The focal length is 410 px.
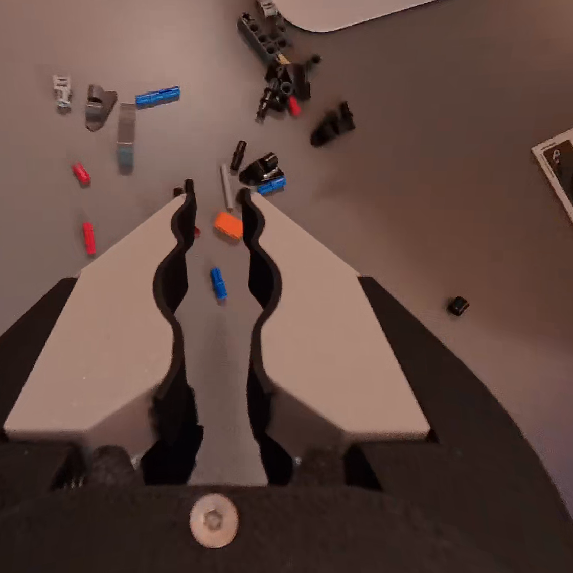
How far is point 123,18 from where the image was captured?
0.651 feet

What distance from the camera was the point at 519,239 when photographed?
0.264 metres

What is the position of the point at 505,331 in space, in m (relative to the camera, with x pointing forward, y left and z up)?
(0.258, -0.117, -0.021)

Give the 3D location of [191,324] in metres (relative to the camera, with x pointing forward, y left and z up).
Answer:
(0.205, 0.049, -0.017)

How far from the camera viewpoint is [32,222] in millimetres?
182

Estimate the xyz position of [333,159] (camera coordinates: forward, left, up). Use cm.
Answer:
(23.2, -2.4, 7.4)

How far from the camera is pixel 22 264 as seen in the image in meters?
0.180

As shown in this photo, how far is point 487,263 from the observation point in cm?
25.7

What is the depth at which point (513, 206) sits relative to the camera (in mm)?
265

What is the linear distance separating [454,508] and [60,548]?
0.163ft

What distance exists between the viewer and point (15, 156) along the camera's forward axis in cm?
18.0

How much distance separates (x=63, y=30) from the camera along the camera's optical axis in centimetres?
18.8

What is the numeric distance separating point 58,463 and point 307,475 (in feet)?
0.116

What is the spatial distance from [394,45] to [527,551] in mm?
262

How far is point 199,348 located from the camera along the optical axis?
0.205 m
